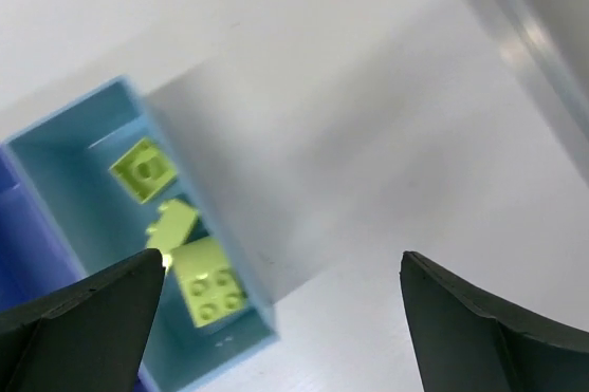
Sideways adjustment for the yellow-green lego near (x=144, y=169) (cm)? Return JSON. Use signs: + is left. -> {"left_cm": 9.4}
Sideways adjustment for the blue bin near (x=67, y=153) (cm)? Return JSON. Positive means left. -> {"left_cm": 14.8}
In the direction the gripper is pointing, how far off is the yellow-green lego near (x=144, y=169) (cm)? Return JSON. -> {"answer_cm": 11.2}
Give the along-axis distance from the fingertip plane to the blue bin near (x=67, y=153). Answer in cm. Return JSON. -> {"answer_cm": 12.3}
